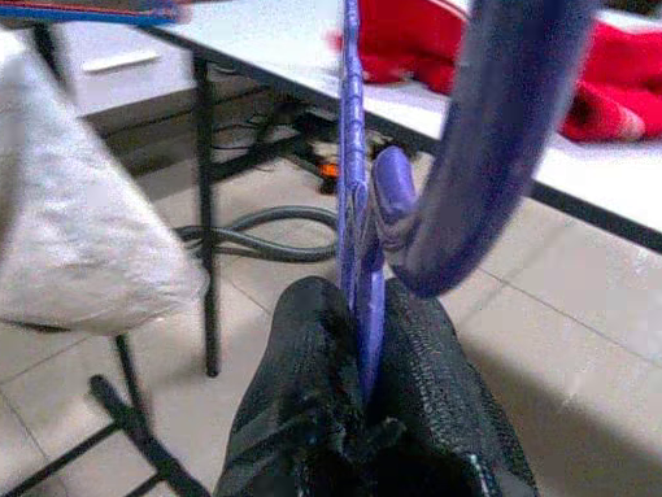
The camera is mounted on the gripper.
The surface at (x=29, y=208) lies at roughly 47.5 centimetres from the camera.
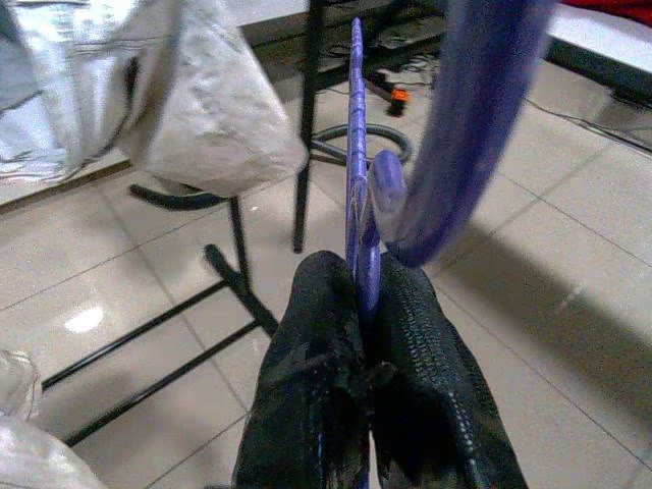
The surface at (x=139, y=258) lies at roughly 102.6 centimetres from the camera.
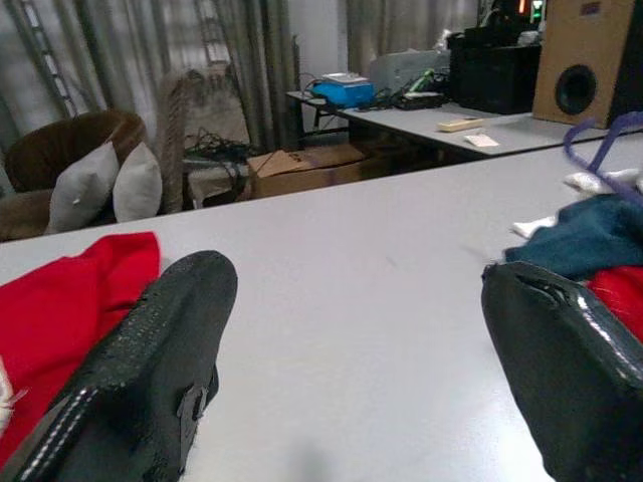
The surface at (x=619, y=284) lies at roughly 33.5 centimetres from the camera.
